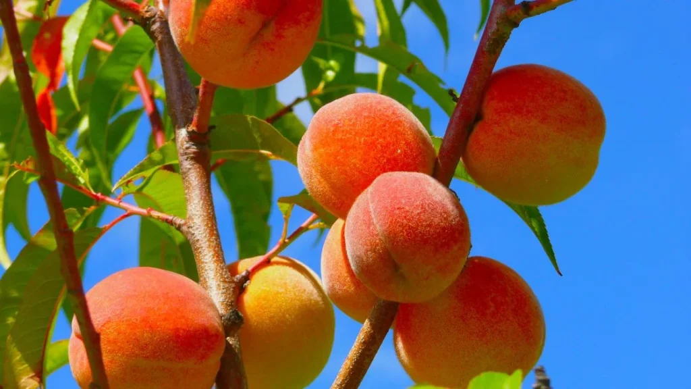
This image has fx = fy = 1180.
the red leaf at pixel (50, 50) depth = 794 millimetres
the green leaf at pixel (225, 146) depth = 603 millimetres
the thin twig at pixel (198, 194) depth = 549 millimetres
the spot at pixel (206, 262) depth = 531 millimetres
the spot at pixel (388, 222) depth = 445 millimetres
